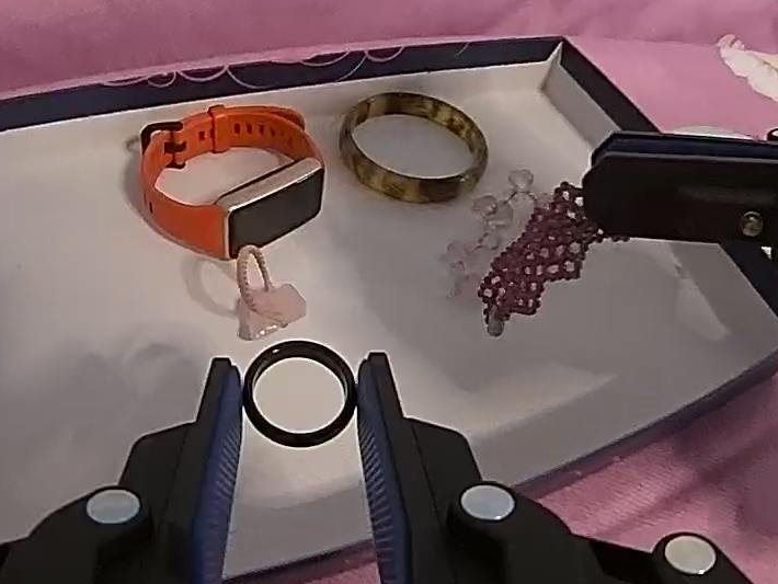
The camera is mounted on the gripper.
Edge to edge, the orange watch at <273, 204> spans 6.8 centimeters.
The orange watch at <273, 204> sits 22.4 centimeters from the camera.
